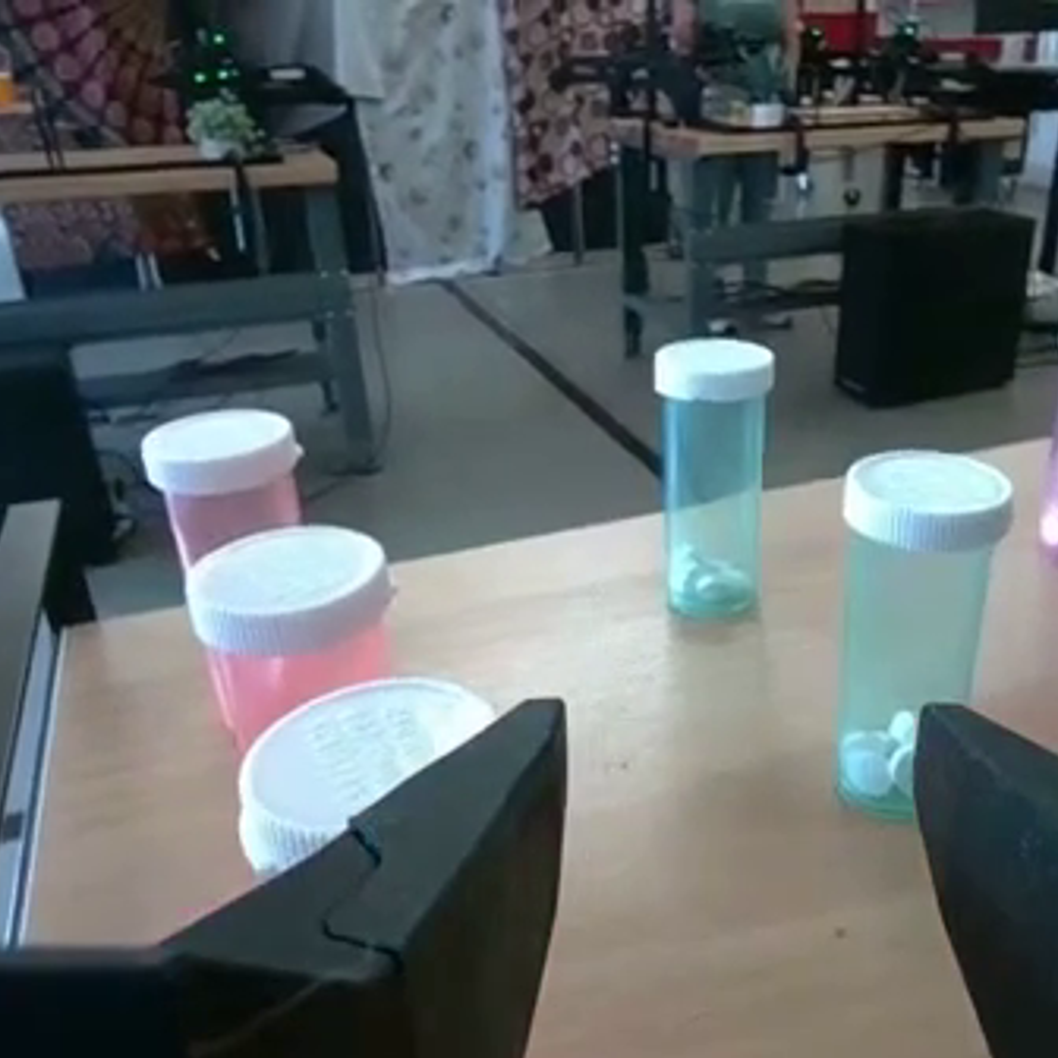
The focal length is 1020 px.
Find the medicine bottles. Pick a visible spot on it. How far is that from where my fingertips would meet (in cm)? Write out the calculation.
Where the fingertips would meet: pixel (762, 753), depth ≈ 11.0 cm
Medicine bottles: pixel (924, 631), depth ≈ 16.7 cm
Forward = object depth - fingertip depth = 16.7 - 11.0 = 5.7 cm
Right of the fingertips ≈ 3.2 cm
Down from the fingertips ≈ -1.0 cm
Distance = sqrt(forward^2 + right^2 + down^2) = sqrt(5.7^2 + 3.2^2 + (-1.0)^2) = 6.6 cm
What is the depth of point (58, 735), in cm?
20.8
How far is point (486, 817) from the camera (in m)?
0.076
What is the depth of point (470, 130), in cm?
443.6
